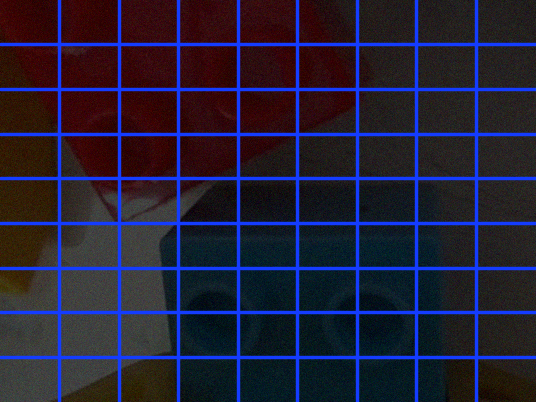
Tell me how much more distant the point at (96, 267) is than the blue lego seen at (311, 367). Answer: 26 mm
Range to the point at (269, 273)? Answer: 75 mm
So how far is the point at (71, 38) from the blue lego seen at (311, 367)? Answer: 44 mm
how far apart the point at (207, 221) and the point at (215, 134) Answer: 13 mm
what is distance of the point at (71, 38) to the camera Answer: 68 mm
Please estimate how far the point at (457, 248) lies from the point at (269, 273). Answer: 29 mm
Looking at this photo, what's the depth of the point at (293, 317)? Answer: 76 mm
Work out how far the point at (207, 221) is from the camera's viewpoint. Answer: 82 mm
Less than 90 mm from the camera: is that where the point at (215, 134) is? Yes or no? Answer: yes
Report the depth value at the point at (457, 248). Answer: 91 mm
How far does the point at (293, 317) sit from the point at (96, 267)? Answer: 40 mm
